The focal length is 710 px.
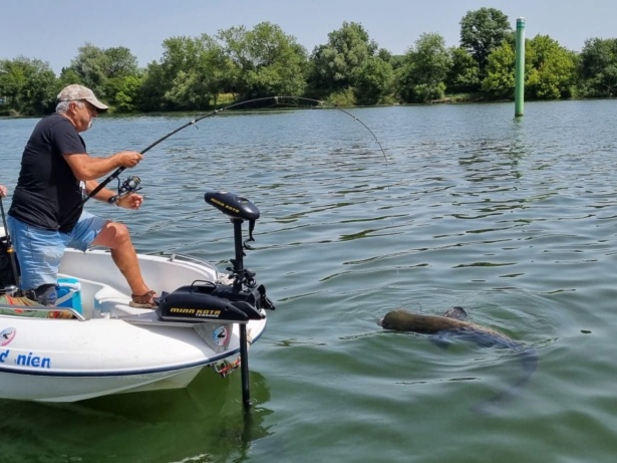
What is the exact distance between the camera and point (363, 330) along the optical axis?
250 inches

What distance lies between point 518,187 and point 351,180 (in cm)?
382

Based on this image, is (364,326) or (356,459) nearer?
(356,459)

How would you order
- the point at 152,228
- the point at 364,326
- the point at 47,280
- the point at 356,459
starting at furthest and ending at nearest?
the point at 152,228 → the point at 364,326 → the point at 47,280 → the point at 356,459

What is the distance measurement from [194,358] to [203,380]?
974 millimetres

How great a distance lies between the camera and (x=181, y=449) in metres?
4.50

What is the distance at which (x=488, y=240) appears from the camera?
9.53 meters

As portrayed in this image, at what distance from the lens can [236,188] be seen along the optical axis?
16021 mm

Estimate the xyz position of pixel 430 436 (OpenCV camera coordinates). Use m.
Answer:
(0.77, 1.29, 4.45)

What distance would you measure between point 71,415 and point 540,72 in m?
68.0

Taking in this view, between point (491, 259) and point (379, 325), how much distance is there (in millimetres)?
2668

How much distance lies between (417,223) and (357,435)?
6.66 metres

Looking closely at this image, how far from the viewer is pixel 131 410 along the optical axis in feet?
16.4

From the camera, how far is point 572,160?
17936mm

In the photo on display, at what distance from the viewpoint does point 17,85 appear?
6838cm

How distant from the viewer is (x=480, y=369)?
532 cm

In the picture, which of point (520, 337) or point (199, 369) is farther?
point (520, 337)

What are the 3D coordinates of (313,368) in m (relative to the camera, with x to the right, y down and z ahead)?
(0.04, 1.08, 5.62)

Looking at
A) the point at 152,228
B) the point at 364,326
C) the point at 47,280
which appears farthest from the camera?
the point at 152,228

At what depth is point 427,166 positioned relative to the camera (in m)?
18.2

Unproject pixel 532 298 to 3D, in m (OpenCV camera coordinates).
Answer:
(2.20, 0.66, 6.89)

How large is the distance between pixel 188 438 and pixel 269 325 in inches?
83.6

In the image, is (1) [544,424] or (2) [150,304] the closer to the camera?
(1) [544,424]
